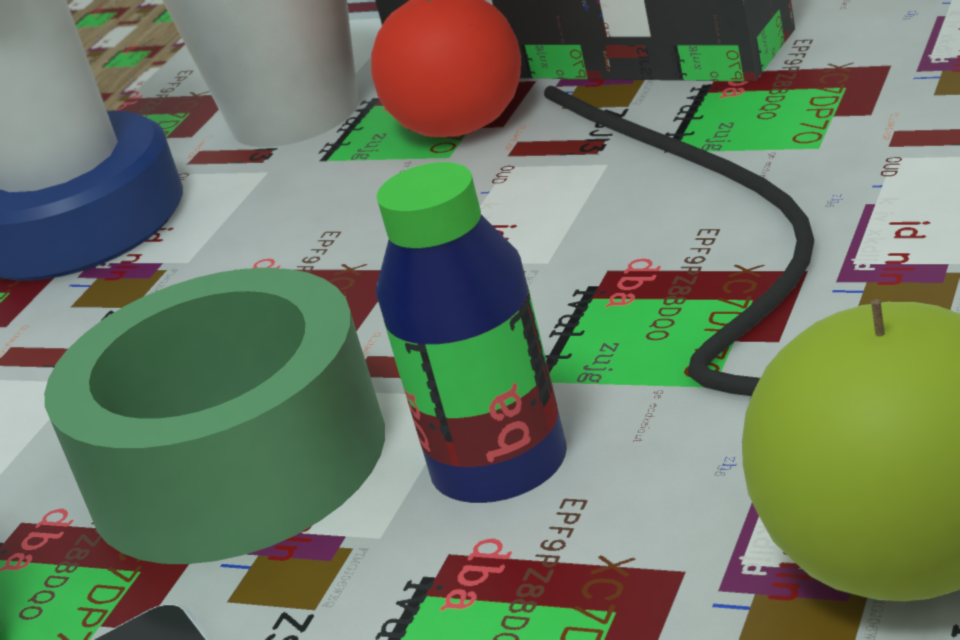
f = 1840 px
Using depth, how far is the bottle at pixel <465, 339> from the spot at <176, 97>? The bottle at pixel <465, 339> and the spot at <176, 97> are 43.2 cm apart.
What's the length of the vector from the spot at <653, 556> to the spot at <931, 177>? The distance separating the spot at <653, 556> and the spot at <931, 177> is roughly 23.3 cm.
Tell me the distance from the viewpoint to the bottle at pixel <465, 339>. The scene depth at the bottle at pixel <465, 339> is 56.3 cm.
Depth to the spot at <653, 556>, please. The spot at <653, 556> is at a depth of 55.5 cm.
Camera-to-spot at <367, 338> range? From the viewpoint of this photo, the spot at <367, 338> is 70.1 cm away.
